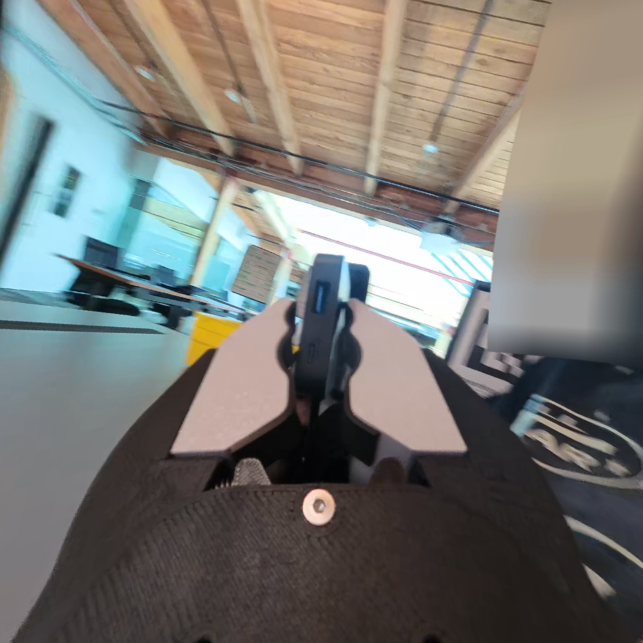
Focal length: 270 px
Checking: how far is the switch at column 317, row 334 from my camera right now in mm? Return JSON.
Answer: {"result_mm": 108}
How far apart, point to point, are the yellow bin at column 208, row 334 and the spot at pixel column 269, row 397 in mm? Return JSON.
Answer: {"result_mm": 475}
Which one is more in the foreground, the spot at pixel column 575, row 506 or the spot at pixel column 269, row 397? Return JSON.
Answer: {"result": "spot at pixel column 269, row 397"}
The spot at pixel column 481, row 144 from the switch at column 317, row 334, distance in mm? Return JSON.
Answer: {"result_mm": 4019}
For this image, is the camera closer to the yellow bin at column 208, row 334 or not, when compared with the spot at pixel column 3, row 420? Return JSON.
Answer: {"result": false}
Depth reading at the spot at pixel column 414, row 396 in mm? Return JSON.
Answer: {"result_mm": 76}
